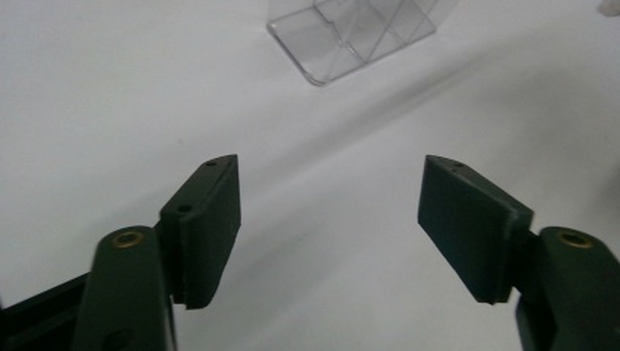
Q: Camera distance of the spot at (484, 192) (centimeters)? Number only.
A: 7.9
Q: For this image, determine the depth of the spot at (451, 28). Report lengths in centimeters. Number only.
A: 25.0
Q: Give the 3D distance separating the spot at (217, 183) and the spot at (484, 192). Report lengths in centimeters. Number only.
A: 6.9
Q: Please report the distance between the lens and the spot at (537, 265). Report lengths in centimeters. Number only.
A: 6.7
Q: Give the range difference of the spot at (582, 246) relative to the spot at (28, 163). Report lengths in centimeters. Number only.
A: -7.4
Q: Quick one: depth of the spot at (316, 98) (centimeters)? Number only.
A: 19.3
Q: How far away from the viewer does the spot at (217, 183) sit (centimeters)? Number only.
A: 8.5
